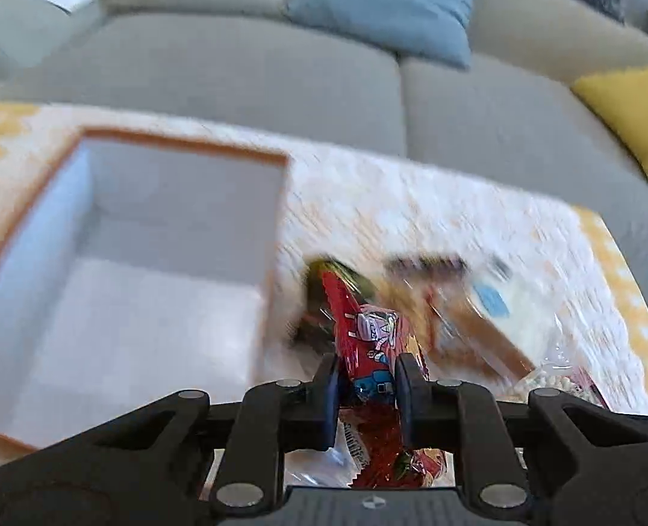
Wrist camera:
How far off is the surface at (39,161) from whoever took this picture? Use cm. about 49.7 cm
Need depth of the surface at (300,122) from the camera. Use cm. about 67.5 cm
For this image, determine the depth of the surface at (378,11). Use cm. about 88.8 cm
